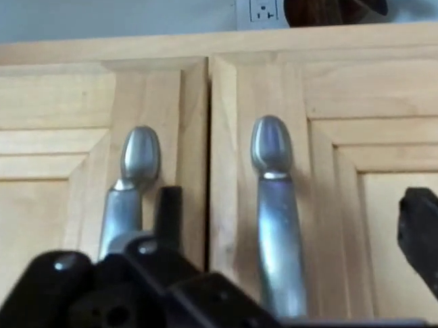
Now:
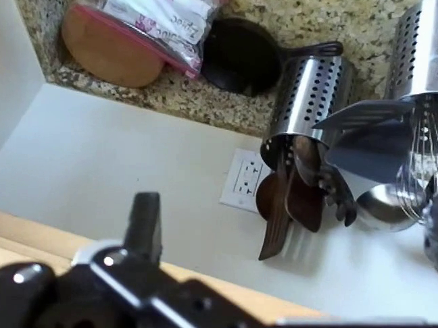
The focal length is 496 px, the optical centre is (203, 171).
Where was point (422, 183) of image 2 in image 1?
out of view
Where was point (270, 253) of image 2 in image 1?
hidden
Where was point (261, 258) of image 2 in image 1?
hidden
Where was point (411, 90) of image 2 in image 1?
out of view
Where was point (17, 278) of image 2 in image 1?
on the gripper
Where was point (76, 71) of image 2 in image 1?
out of view
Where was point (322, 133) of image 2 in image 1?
out of view
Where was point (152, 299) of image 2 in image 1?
on the gripper
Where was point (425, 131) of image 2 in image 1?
out of view
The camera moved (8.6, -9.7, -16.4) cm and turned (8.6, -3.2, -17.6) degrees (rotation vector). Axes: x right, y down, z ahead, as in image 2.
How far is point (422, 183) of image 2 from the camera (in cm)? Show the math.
In image 1: out of view, so can't triangulate
Estimated depth ≈ 64.3 cm
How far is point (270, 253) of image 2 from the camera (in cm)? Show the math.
In image 1: hidden, so can't triangulate
Estimated depth ≈ 69.2 cm
